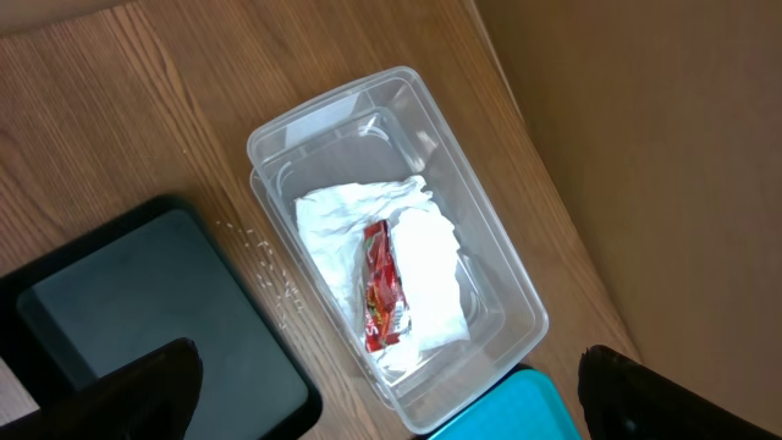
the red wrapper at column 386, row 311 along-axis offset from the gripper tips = 25.8 cm
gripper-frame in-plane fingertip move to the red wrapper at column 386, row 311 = left by 0.7 cm, down by 19.2 cm
